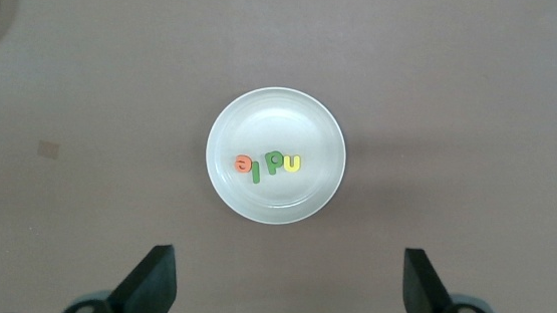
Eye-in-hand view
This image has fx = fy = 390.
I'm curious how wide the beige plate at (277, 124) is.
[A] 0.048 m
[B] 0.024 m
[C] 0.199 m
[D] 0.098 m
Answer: C
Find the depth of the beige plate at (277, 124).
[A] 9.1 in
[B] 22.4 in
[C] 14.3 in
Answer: B
